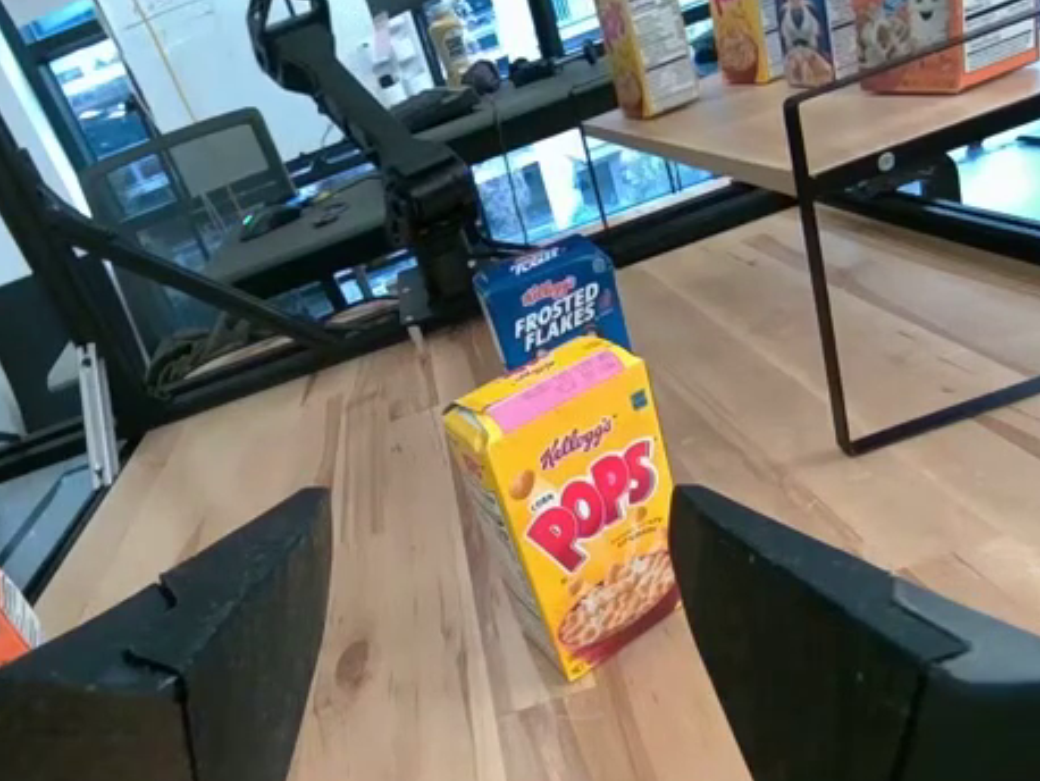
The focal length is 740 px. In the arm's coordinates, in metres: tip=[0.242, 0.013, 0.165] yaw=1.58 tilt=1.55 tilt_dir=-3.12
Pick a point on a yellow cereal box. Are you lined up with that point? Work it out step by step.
Yellow cereal box: pixel (555, 441)
Where the gripper would land if it went straight down: below the image
Offset right in the image ~ 0.009 m
Offset up in the image ~ 0.150 m
Image right, in the arm's axes = (cos(yaw), sin(yaw)) = (cos(1.58), sin(1.58)) = (-0.009, 1.000)
Image up, in the arm's axes = (-sin(yaw), cos(yaw)) = (-1.000, -0.009)
Move = offset right * image right + offset up * image up = 0.009 * (-0.009, 1.000) + 0.150 * (-1.000, -0.009) = (-0.150, 0.008) m
Target = tip + move = (0.242, 0.013) + (-0.150, 0.008) = (0.092, 0.021) m
Distance to move = sqrt((-0.150)**2 + 0.008**2) = 0.150 m
Lined up (within 0.02 m)? 0.150 >= 0.02, so no
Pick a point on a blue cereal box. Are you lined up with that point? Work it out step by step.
Blue cereal box: pixel (546, 294)
Where the gripper would land if it went straight down: below the image
Offset right in the image ~ 0.030 m
Offset up in the image ~ 0.313 m
Image right, in the arm's axes = (cos(yaw), sin(yaw)) = (cos(1.58), sin(1.58)) = (-0.009, 1.000)
Image up, in the arm's axes = (-sin(yaw), cos(yaw)) = (-1.000, -0.009)
Move = offset right * image right + offset up * image up = 0.030 * (-0.009, 1.000) + 0.313 * (-1.000, -0.009) = (-0.313, 0.027) m
Target = tip + move = (0.242, 0.013) + (-0.313, 0.027) = (-0.071, 0.040) m
Distance to move = sqrt((-0.313)**2 + 0.027**2) = 0.314 m
Lined up (within 0.02 m)? 0.314 >= 0.02, so no
